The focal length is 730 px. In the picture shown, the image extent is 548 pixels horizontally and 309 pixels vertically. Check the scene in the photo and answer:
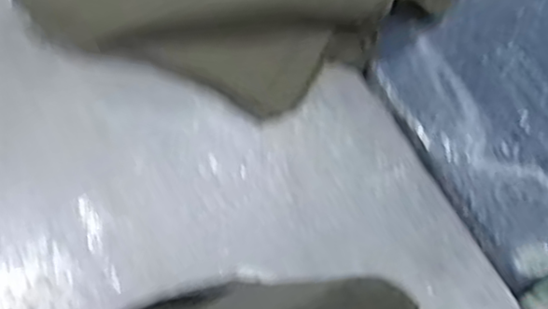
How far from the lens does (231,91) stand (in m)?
1.067

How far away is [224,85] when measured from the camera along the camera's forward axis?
1.073 m

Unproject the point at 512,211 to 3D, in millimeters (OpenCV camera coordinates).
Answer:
(325, 78, 1017)

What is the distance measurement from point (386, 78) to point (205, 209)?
35.5 cm

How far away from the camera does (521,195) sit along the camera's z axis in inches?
40.61

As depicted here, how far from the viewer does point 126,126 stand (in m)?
1.037

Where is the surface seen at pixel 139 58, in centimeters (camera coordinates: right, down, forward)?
(-20.7, -14.7, 110.8)

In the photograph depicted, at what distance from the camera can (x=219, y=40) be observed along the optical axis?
1126mm

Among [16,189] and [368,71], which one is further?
[368,71]

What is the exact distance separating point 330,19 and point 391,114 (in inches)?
6.88

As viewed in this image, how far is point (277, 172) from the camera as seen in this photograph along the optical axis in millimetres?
1027

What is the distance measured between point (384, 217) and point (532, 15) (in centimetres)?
50.0

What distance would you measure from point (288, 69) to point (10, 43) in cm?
42.6

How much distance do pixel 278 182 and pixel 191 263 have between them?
0.170m

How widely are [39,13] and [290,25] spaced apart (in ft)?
1.273

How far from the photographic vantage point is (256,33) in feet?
3.708

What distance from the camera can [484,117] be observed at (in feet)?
3.599

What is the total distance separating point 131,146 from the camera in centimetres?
102.4

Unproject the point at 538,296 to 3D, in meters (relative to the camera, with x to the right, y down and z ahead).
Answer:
(0.345, 0.186, 0.971)
